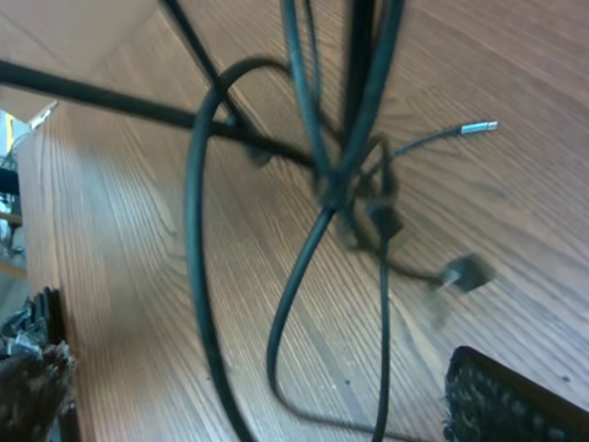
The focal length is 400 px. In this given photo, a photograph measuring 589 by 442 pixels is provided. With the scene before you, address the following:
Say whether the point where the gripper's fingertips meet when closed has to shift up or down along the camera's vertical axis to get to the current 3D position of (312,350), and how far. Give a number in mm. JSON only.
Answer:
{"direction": "down", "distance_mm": 78}

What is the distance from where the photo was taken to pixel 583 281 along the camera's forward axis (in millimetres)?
290

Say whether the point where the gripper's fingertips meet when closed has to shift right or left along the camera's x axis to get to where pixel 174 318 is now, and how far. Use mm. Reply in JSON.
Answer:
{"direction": "left", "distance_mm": 121}

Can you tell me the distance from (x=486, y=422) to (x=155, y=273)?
424mm

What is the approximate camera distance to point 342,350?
13.31 inches

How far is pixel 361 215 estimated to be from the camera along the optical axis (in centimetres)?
37.9

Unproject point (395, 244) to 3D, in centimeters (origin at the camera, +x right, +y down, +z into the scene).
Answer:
(8.7, 2.1, 35.4)

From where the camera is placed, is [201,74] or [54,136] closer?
[201,74]

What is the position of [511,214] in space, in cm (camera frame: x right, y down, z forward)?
(16.9, -0.5, 32.6)

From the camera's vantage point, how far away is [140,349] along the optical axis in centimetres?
42.5

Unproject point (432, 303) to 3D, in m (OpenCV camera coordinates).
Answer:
(0.108, 0.065, 0.324)

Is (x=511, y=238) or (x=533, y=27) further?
(x=533, y=27)

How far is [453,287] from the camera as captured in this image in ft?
1.06

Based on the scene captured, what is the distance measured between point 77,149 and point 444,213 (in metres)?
0.58

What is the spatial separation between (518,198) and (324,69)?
255 millimetres

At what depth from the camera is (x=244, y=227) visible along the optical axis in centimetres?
42.8

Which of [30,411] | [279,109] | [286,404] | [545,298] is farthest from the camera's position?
[279,109]

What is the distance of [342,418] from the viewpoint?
318 millimetres

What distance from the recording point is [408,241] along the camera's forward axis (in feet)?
1.15

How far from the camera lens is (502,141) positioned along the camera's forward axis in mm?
350

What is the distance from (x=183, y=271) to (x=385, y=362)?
237 millimetres

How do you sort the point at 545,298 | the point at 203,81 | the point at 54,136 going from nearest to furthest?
the point at 545,298 < the point at 203,81 < the point at 54,136

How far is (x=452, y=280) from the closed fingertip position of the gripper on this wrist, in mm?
265

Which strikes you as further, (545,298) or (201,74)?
(201,74)

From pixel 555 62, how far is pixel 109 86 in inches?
24.85

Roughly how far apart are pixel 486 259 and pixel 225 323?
9.48 inches

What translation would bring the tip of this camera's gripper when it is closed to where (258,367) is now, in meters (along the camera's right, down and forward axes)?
(-0.025, 0.100, 0.268)
